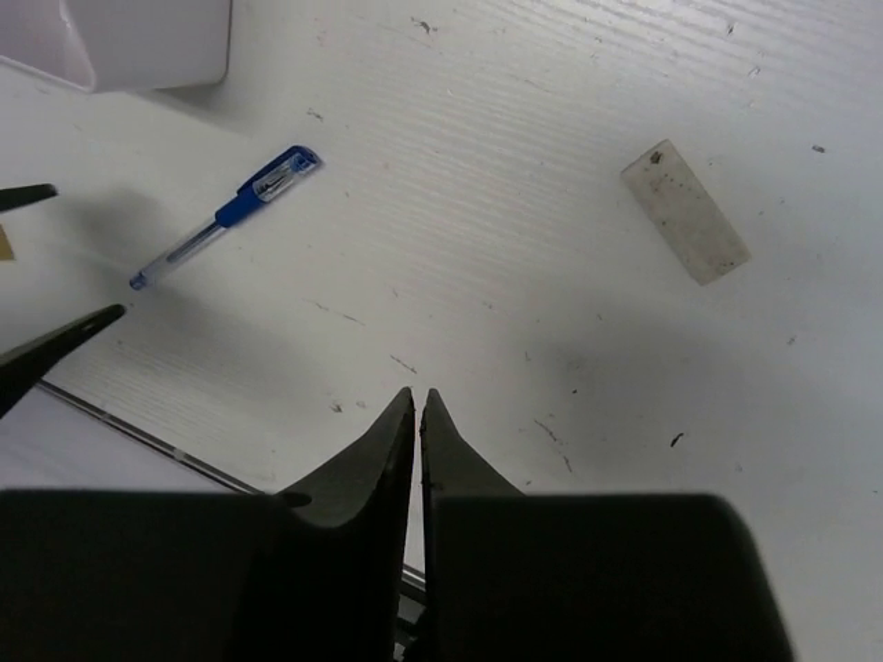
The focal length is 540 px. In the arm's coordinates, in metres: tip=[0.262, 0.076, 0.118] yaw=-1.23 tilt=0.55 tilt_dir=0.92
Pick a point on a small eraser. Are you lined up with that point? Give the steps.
Small eraser: pixel (676, 200)
Spot straight below the gripper: (506, 279)
Offset right in the image ≈ 0.065 m
Offset up in the image ≈ 0.042 m
Image right, in the arm's axes = (cos(yaw), sin(yaw)) = (cos(-1.23), sin(-1.23)) = (0.334, -0.942)
Image up, in the arm's axes = (-sin(yaw), cos(yaw)) = (0.942, 0.334)
Move = offset right * image right + offset up * image up = 0.065 * (0.334, -0.942) + 0.042 * (0.942, 0.334) = (0.061, -0.047) m
Goal = tip + move = (0.262, 0.076) + (0.061, -0.047) = (0.323, 0.029) m
Distance to move = sqrt(0.061^2 + (-0.047)^2) = 0.077 m
Lined up (within 0.02 m)? 0.077 >= 0.02, so no
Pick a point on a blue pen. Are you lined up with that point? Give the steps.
Blue pen: pixel (298, 162)
Spot straight below the gripper: (506, 279)
Offset right in the image ≈ -0.097 m
Offset up in the image ≈ 0.048 m
Image right, in the arm's axes = (cos(yaw), sin(yaw)) = (cos(-1.23), sin(-1.23)) = (0.334, -0.942)
Image up, in the arm's axes = (-sin(yaw), cos(yaw)) = (0.942, 0.334)
Move = offset right * image right + offset up * image up = -0.097 * (0.334, -0.942) + 0.048 * (0.942, 0.334) = (0.013, 0.107) m
Goal = tip + move = (0.262, 0.076) + (0.013, 0.107) = (0.275, 0.183) m
Distance to move = sqrt(0.013^2 + 0.107^2) = 0.108 m
Lined up (within 0.02 m)? 0.108 >= 0.02, so no
